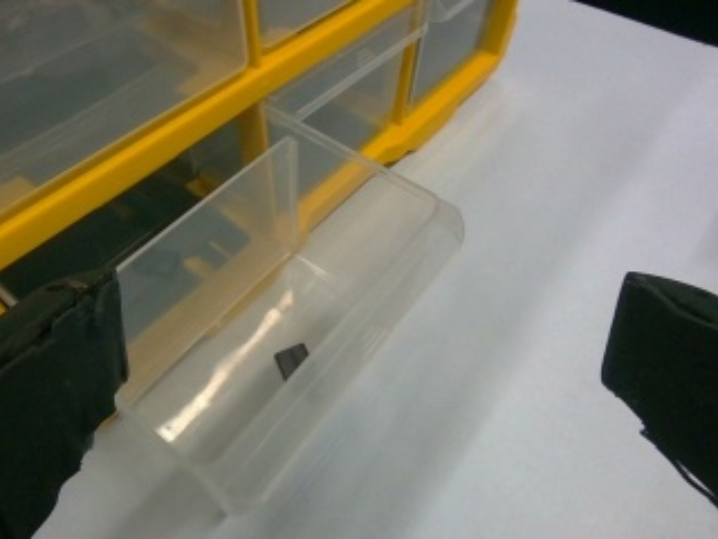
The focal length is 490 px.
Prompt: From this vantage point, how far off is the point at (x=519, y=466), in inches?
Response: 8.7 inches

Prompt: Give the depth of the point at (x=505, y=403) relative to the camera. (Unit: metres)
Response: 0.239 metres

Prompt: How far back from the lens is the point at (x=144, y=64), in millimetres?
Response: 143 millimetres

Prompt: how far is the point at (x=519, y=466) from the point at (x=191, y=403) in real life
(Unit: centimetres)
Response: 15.2 centimetres

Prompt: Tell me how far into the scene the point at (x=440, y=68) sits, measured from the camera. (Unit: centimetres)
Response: 32.8 centimetres

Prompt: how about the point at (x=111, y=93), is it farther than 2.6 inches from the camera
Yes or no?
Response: Yes

